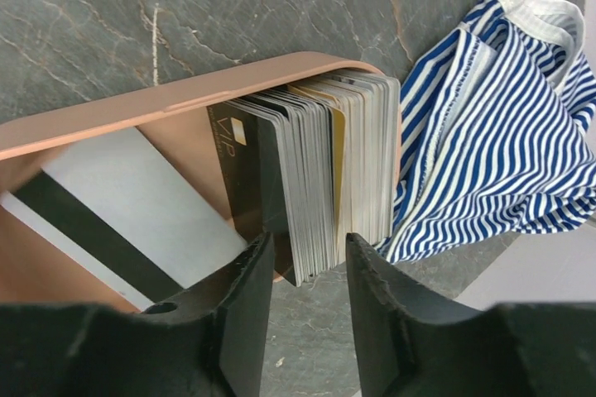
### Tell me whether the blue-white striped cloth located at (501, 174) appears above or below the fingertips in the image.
In the image, the blue-white striped cloth located at (501, 174) is above the fingertips.

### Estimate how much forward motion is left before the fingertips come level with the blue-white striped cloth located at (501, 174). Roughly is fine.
About 4 inches.

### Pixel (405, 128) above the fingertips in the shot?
Yes.

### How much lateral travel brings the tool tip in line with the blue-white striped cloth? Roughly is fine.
5 inches to the right or so.

